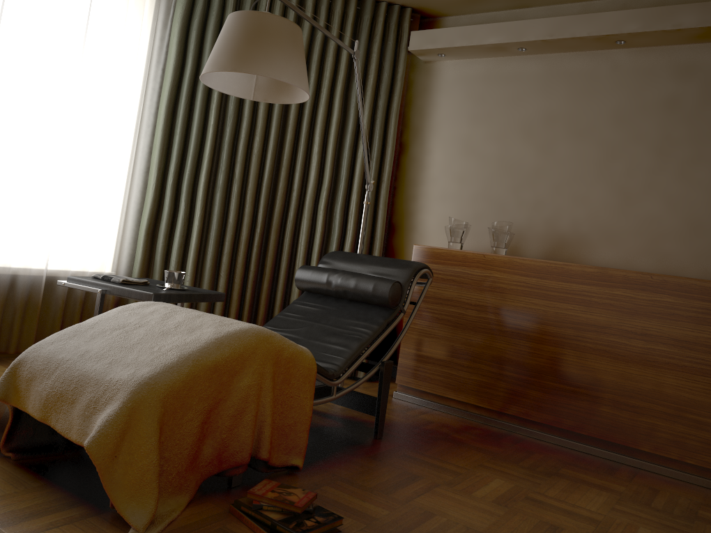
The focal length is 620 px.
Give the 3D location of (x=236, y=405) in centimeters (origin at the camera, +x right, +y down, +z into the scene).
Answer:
(-38, 44, 199)

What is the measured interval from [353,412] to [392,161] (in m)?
1.65

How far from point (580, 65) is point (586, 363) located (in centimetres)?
175

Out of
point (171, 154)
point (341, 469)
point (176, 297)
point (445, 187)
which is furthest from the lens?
point (445, 187)

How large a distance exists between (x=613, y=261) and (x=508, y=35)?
4.77 feet

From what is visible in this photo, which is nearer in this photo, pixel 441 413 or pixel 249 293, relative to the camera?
pixel 441 413

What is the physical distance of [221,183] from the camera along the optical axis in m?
3.76

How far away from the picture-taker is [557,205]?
3602 mm

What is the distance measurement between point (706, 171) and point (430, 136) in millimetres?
1650

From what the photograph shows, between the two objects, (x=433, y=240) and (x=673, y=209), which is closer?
(x=673, y=209)

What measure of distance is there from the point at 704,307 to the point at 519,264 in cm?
86

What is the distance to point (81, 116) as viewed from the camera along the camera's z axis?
3.39 m

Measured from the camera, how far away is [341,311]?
9.67ft

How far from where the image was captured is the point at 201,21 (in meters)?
3.69

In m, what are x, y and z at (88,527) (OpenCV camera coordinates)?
(-0.70, 0.68, 1.67)

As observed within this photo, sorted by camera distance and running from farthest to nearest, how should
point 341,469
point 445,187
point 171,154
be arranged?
point 445,187 > point 171,154 > point 341,469

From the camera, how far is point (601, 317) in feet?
9.93

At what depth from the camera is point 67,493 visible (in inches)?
72.6

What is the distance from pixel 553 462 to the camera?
2.83 metres

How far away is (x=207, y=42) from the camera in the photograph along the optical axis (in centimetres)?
371

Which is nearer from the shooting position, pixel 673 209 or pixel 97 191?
pixel 673 209

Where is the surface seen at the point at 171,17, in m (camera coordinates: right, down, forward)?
(-1.16, -1.57, 3.75)

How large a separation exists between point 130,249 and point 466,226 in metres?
2.04
